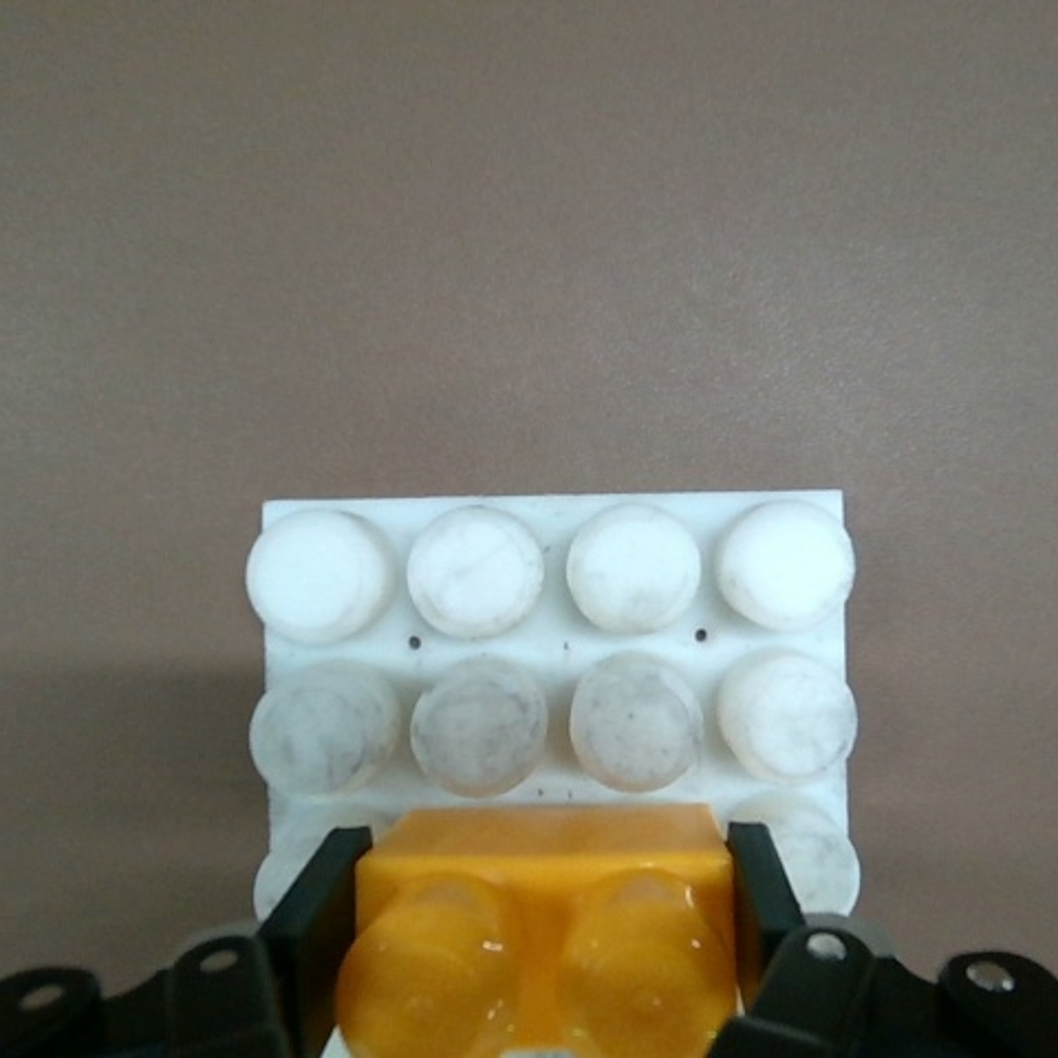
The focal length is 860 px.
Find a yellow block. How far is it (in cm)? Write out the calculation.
Position in the image: (569, 931)
Edges: (360, 931), (732, 931)
Size in pixels = 732 − 360 = 372 px
Physical size ≈ 5.8 cm
Distance = focal length × physical size ÷ size in pixels = 860 × 5.8 ÷ 372 = 13.4 cm
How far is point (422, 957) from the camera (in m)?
0.121
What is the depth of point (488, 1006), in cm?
12.2
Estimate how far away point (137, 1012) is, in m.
0.108
